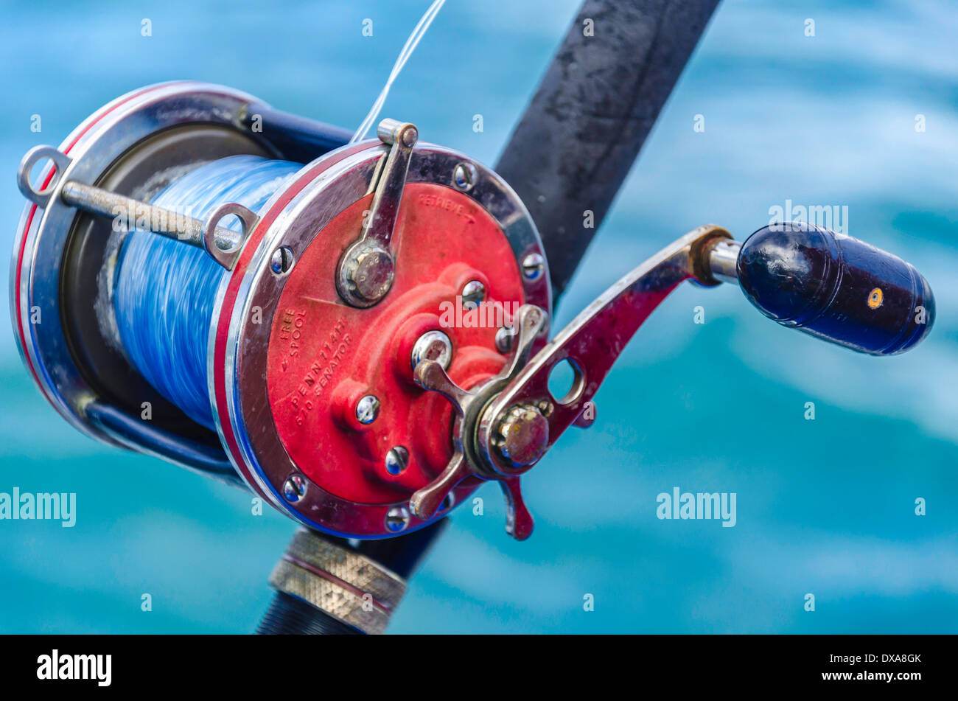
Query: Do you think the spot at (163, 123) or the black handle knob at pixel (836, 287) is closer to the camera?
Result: The black handle knob at pixel (836, 287)
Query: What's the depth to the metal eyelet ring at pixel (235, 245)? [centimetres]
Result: About 38.0 centimetres
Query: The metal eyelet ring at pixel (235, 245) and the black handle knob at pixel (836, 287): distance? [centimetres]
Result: About 13.0 centimetres
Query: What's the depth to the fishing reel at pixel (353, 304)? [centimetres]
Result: About 39.3 centimetres
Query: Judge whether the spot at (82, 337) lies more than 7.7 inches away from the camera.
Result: Yes
